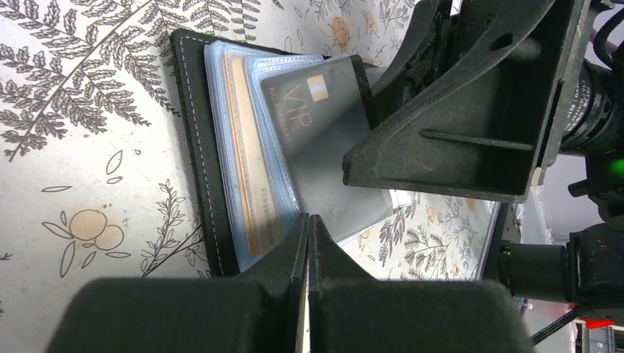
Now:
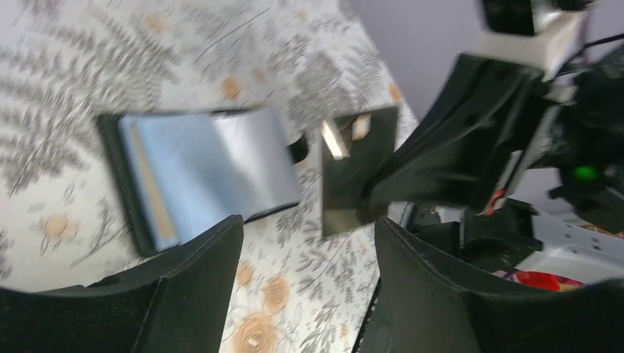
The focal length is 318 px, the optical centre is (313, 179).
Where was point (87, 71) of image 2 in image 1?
out of view
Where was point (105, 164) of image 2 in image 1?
[174, 122]
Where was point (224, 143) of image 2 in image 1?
hidden
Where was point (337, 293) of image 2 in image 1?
hidden
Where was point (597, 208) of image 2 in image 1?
moved
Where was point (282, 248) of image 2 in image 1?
[384, 267]
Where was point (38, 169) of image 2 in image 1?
[66, 119]
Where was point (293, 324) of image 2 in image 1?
out of view
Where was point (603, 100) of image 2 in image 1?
out of view
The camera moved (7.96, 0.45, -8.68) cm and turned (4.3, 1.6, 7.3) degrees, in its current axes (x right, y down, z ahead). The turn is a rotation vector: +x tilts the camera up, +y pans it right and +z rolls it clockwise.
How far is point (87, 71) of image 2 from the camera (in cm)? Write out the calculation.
Match in image 1: out of view, so can't triangulate
Estimated depth ≈ 21.7 cm
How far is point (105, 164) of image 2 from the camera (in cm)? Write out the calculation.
Match in image 1: (174, 122)
Lens distortion: small
Corrected for the turn = (174, 122) rotated by (-4.3, -1.6, -7.3) degrees = (160, 164)
Shift in x = 160 - 105 = 55 px
Pixels from centre = 160 - 313 = -153 px
Depth = (focal length * move right - pixels from centre * move ahead) / shift = (318 * 7.96 - (-153) * (-8.68)) / 55 = (2531.28 - 1328.04) / 55 = 1203.24 / 55 = 21.9 cm
